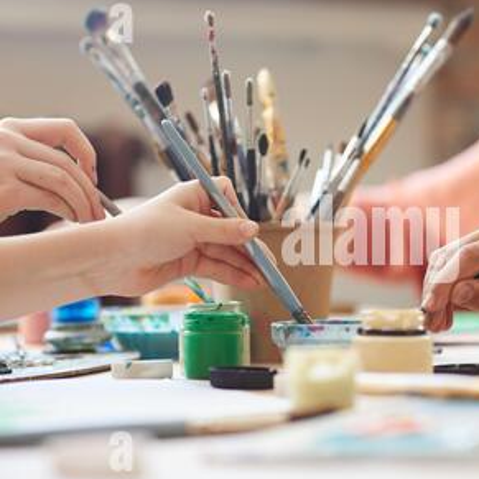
For the log: distance between the cardboard cup of brushes located at <298, 272> and the paintbrush located at <400, 107>, in centimetres? Tell me briefly. Answer: I'd say 16.4 centimetres.
how big is the cardboard cup of brushes located at <298, 272> lengthwise
In centimetres, please. Tell me briefly. Answer: It's 11.2 centimetres long.
How much jaw opening does the cardboard cup of brushes located at <298, 272> require, in centimetres? Tell me briefly. Answer: That'd be about 6.9 centimetres.
